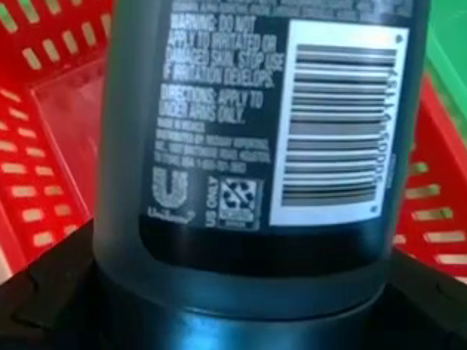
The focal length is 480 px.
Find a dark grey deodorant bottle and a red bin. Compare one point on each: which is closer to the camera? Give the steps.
Dark grey deodorant bottle: at (267, 73), depth ≈ 5.6 cm
Red bin: at (17, 103), depth ≈ 15.5 cm
Depths: 5.6 < 15.5
Closer to the camera: dark grey deodorant bottle
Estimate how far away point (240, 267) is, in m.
0.06
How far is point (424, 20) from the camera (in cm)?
6.2
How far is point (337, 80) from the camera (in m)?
0.06
